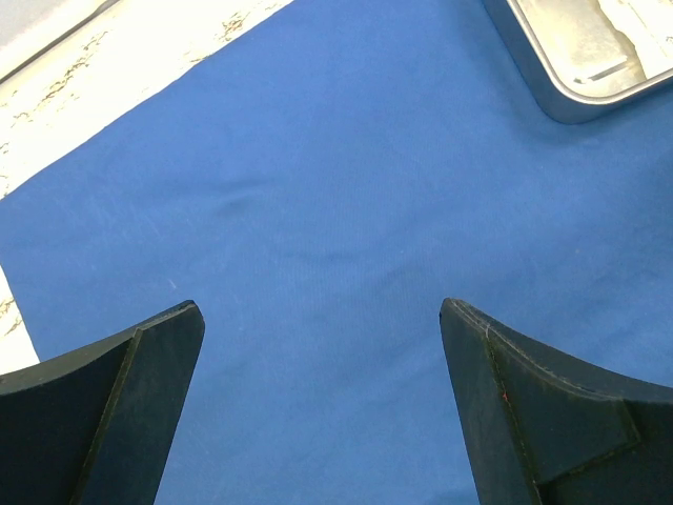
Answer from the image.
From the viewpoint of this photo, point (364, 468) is 277 millimeters away.
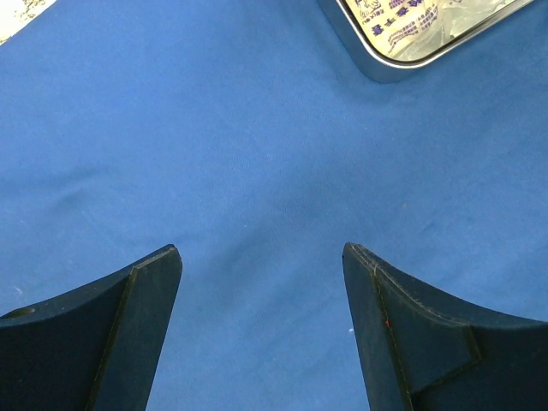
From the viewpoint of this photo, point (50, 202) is 253 millimeters away.
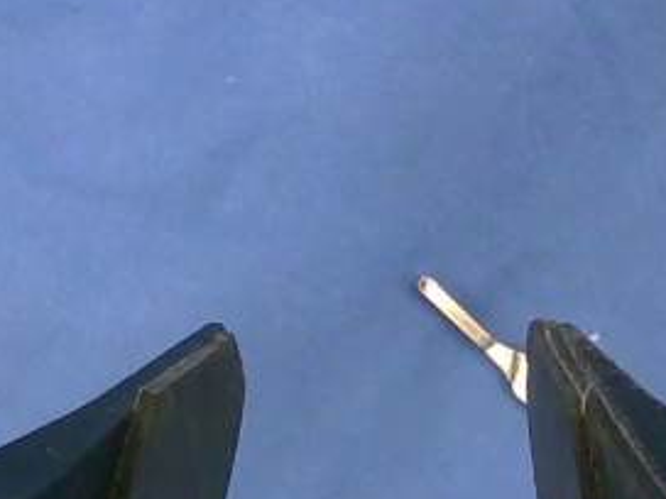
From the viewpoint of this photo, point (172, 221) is 234 millimeters away.
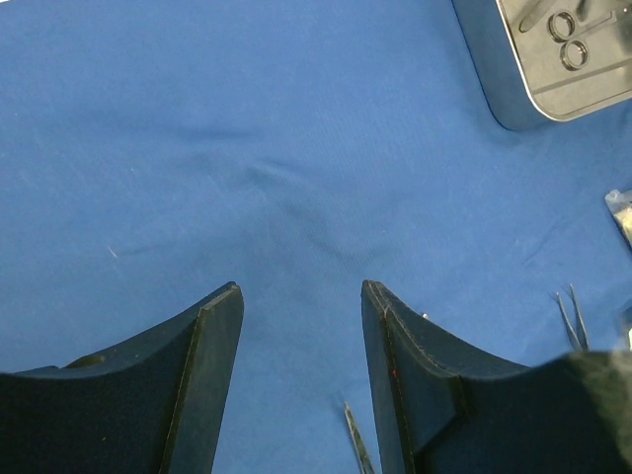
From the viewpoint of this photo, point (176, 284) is 238 millimeters away.
